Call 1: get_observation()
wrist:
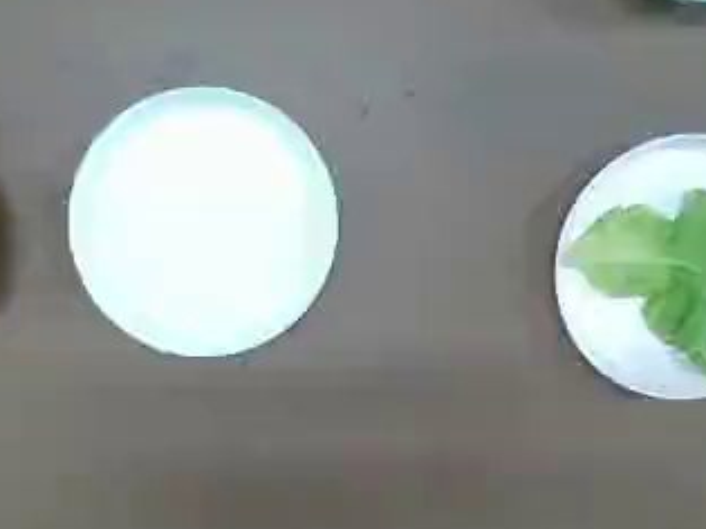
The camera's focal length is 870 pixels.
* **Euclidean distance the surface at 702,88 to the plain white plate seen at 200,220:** 362 mm.
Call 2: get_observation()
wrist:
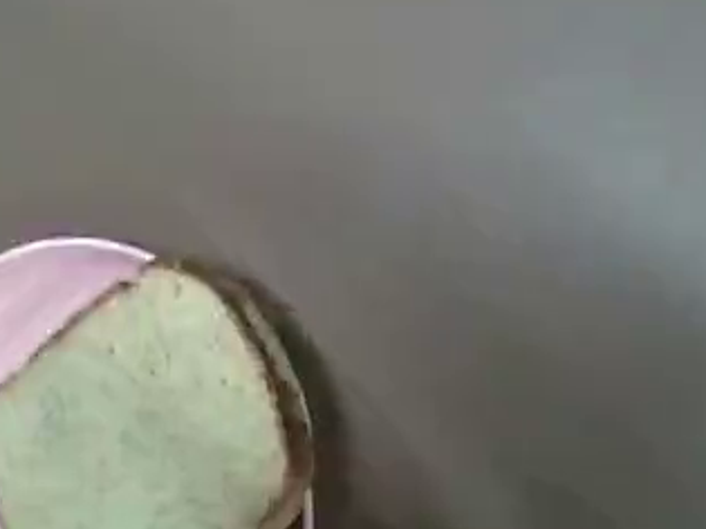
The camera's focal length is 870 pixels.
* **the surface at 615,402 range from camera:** 299 mm.
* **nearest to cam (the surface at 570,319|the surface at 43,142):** The surface at 570,319.
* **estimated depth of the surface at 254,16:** 341 mm.
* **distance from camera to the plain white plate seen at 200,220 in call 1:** 595 mm.
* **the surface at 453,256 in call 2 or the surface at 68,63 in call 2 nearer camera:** The surface at 453,256 in call 2.
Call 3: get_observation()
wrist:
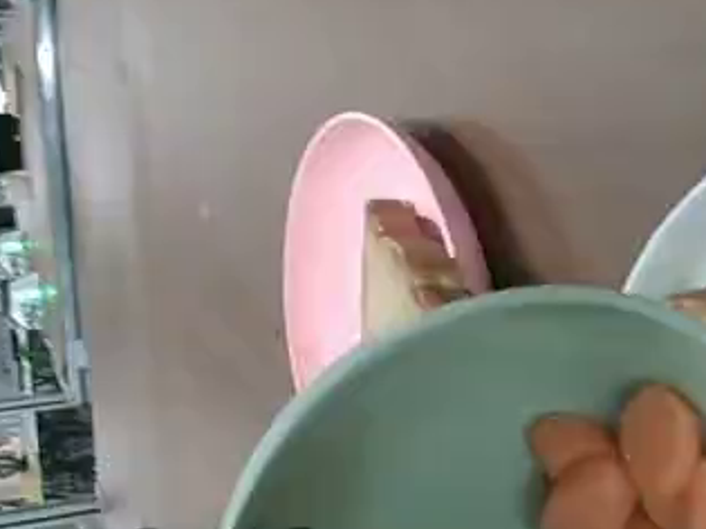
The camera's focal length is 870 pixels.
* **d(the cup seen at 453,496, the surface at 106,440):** 1599 mm.
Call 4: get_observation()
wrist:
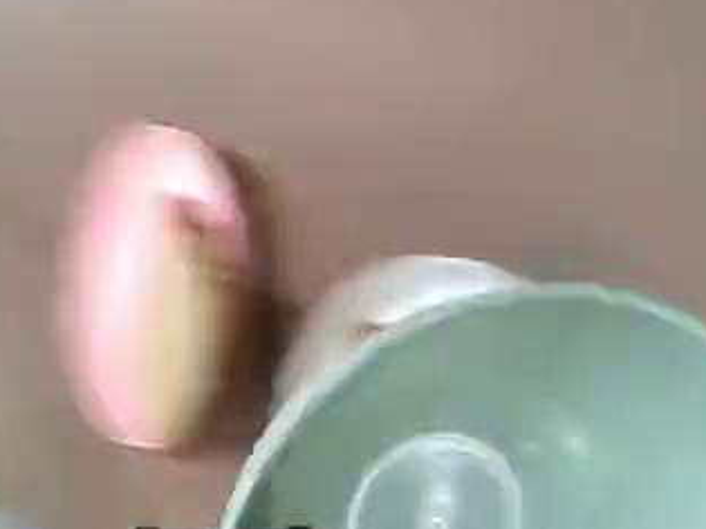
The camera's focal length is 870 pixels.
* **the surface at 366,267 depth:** 428 mm.
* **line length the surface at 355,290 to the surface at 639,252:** 153 mm.
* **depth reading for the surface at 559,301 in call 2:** 305 mm.
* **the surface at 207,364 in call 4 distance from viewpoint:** 438 mm.
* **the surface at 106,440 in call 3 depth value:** 1666 mm.
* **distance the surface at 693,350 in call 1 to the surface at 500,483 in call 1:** 163 mm.
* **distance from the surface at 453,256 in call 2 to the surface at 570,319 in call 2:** 46 mm.
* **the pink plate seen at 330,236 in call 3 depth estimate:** 464 mm.
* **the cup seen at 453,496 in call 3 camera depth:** 180 mm.
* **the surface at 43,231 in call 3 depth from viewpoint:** 2907 mm.
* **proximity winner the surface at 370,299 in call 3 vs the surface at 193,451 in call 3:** The surface at 370,299 in call 3.
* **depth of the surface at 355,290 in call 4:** 431 mm.
